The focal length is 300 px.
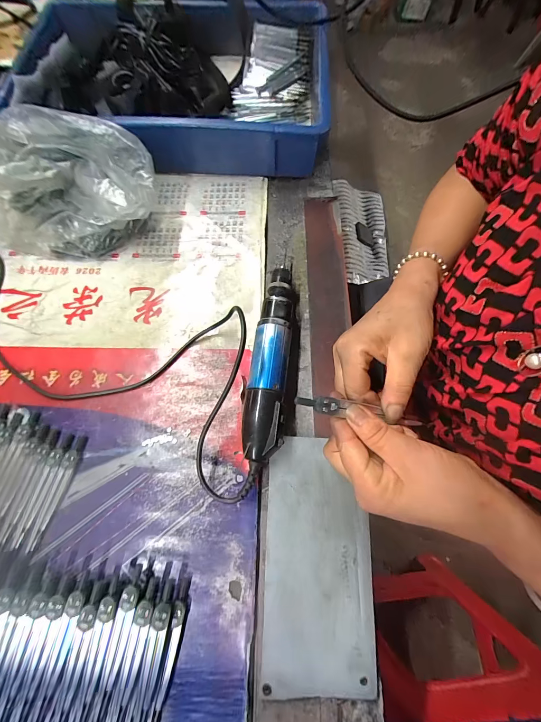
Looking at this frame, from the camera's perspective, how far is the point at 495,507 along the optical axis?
0.600 ft

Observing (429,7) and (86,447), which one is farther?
(429,7)

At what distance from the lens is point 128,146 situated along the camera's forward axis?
34.9 cm

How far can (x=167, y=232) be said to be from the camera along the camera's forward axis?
1.312 feet

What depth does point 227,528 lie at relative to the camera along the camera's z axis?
0.925ft

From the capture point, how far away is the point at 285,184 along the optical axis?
43.0cm

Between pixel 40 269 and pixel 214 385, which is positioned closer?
pixel 214 385

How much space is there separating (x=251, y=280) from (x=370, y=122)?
1347mm

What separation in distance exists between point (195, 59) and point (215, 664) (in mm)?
703

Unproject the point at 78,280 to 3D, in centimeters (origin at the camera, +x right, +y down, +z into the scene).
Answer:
(-24.2, -10.2, 37.5)

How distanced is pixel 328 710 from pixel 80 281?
0.494 metres

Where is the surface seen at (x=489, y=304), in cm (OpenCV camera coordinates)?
(15.4, -4.0, 20.9)

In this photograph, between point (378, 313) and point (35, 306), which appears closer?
point (378, 313)

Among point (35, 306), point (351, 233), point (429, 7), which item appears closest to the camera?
point (35, 306)

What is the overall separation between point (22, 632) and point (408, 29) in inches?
105.22

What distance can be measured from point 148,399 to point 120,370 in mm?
50

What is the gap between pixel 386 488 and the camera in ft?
0.669

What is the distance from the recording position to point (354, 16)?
64.64 inches

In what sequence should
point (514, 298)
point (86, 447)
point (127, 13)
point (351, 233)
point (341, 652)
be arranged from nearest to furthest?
point (514, 298) < point (341, 652) < point (86, 447) < point (127, 13) < point (351, 233)

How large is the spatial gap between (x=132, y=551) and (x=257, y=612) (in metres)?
0.126

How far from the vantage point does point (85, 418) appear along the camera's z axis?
1.048 feet

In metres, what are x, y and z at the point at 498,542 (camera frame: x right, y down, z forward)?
(0.142, 0.113, 0.186)

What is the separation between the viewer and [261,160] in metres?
0.403
